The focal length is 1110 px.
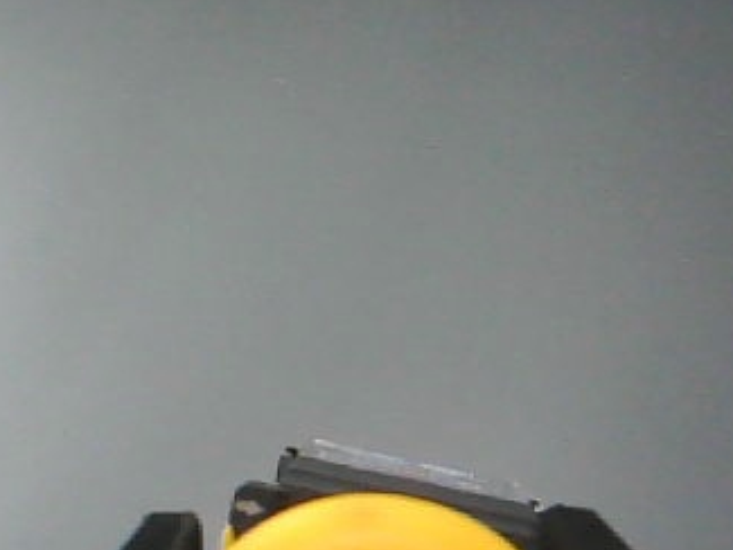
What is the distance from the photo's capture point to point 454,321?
1.556 meters

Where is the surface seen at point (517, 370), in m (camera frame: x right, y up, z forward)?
(0.203, -0.129, 1.491)

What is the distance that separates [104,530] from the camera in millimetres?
1292

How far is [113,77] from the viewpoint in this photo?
77.79 inches

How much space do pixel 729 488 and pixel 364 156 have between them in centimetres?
78.8

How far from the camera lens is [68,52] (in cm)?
202.7

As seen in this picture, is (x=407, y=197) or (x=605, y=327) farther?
(x=407, y=197)

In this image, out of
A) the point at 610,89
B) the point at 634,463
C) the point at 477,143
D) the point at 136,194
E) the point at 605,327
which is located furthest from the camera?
the point at 610,89

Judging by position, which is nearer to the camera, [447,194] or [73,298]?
[73,298]

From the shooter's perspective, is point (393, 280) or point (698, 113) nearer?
point (393, 280)

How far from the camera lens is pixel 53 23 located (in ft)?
6.896

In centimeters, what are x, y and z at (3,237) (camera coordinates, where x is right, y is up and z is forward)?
(-53.7, 5.5, 166.2)

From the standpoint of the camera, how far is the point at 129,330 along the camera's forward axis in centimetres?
152.9

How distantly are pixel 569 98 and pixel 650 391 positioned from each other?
0.673 metres

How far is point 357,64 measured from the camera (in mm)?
2022

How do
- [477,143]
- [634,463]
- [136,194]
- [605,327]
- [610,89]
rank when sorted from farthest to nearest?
1. [610,89]
2. [477,143]
3. [136,194]
4. [605,327]
5. [634,463]

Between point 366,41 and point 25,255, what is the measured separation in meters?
0.779

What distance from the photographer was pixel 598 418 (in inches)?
56.61

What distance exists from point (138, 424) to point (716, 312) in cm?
81.4

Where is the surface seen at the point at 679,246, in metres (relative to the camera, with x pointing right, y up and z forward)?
(0.471, 0.042, 1.683)

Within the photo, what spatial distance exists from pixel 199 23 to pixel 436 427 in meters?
1.044

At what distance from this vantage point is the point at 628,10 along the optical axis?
217.6 cm

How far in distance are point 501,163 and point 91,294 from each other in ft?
2.259
